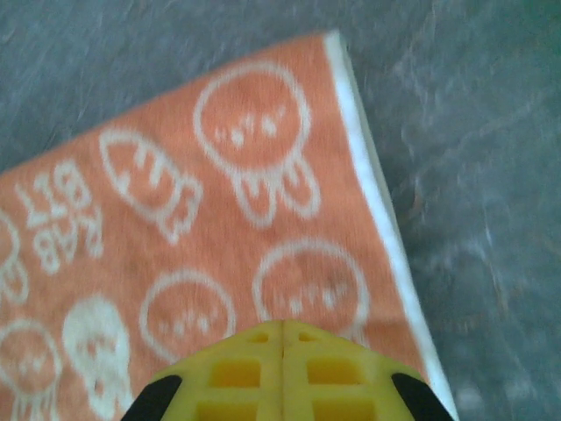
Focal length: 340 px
**Question:** The point at (181, 222) — depth in inches?
**Answer:** Roughly 6.1 in.

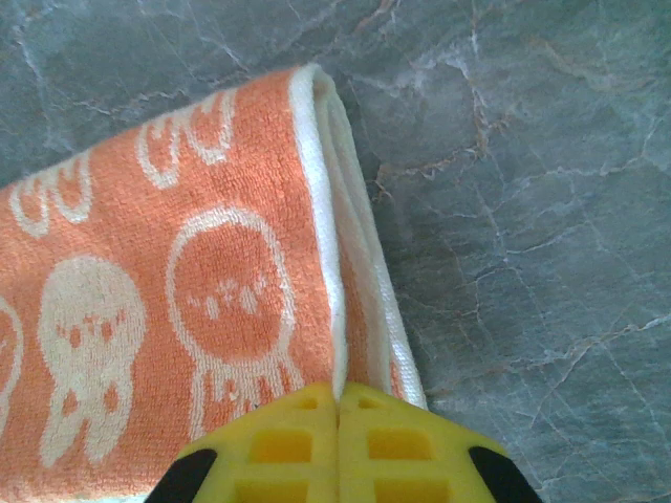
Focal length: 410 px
**Question:** The point at (262, 124) — depth in inches?
**Answer:** Roughly 4.1 in.

